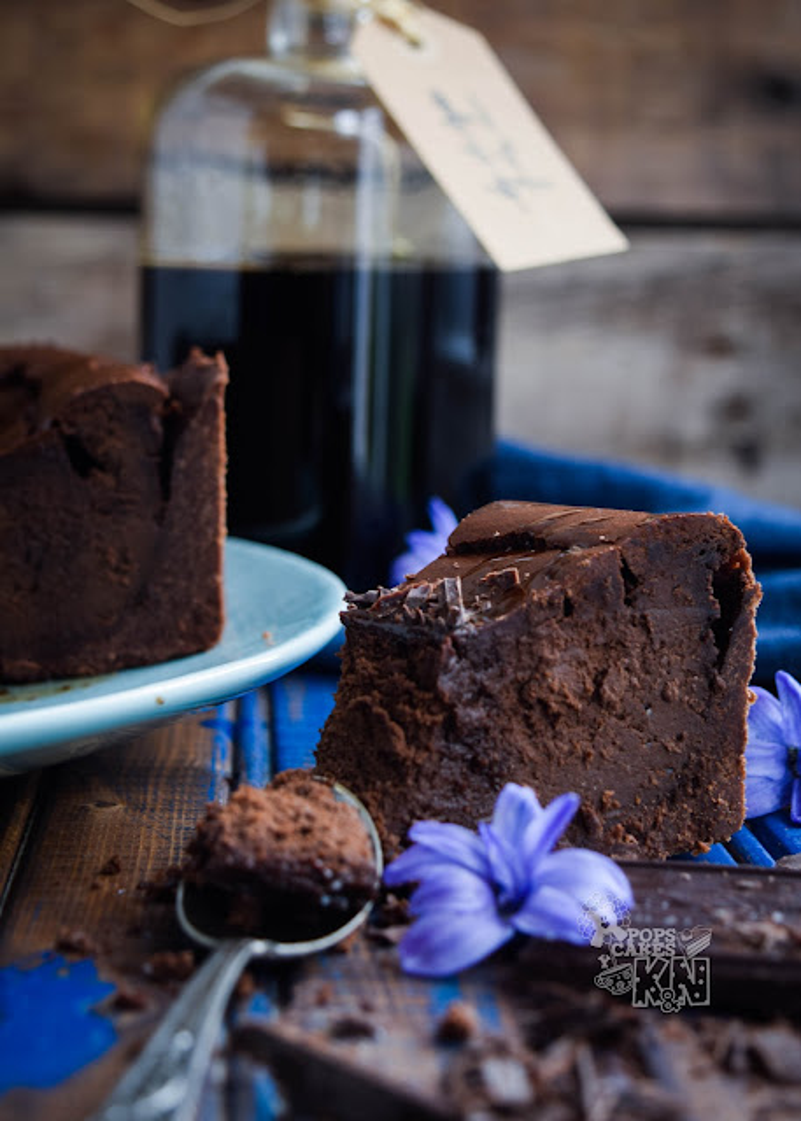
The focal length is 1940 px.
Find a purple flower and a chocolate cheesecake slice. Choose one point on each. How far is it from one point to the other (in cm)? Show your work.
Purple flower: at (500, 883), depth ≈ 30.2 cm
Chocolate cheesecake slice: at (556, 676), depth ≈ 33.1 cm
Offset in the image plane ≈ 3.2 cm
Depth offset = 33.1 − 30.2 = 2.9 cm
Distance = √(offset in the image plane² + depth offset²) = √(3.2² + 2.9²) = 4.3 cm
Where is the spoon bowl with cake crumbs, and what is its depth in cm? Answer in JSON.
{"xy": [249, 915], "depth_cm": 29.9}
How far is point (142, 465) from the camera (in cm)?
40.9
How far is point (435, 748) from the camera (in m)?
0.325
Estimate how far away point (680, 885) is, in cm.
30.8
